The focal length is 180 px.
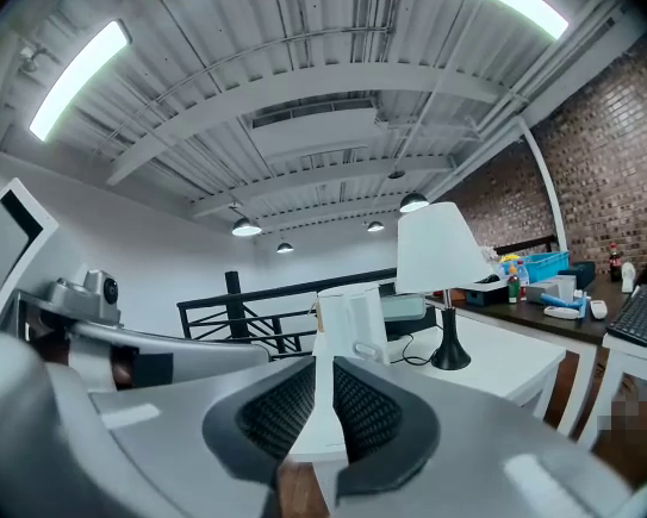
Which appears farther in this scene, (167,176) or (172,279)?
(172,279)

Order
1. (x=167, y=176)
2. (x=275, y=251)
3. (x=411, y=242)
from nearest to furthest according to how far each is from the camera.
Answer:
(x=411, y=242) → (x=167, y=176) → (x=275, y=251)

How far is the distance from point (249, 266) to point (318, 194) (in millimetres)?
2980

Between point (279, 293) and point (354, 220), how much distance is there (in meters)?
4.357

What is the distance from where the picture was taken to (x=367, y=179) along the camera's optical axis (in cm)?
379.4

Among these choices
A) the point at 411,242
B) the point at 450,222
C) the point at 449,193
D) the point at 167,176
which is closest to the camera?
the point at 450,222

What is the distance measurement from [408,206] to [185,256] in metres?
4.140

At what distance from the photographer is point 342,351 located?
12.50 inches

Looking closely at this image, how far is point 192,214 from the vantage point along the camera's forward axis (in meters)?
3.145

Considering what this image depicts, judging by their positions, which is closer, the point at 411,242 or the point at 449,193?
the point at 411,242

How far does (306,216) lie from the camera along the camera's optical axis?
4857mm

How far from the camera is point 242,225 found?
2.756 meters

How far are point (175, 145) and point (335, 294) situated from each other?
2.884m

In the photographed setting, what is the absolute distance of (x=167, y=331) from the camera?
224.3 cm

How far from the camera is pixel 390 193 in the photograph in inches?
186.60

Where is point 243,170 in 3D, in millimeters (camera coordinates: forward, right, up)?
(2769, -1355, 1518)

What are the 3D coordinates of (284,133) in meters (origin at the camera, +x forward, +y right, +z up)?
(1.819, -0.447, 1.441)

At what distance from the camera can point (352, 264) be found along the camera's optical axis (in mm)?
5149

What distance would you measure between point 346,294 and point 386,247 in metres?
5.241

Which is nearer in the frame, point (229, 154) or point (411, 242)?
point (411, 242)

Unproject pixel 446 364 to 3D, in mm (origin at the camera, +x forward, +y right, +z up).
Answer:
(322, 281, -239)

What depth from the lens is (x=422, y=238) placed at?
0.334 metres

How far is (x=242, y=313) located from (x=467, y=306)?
2644 mm
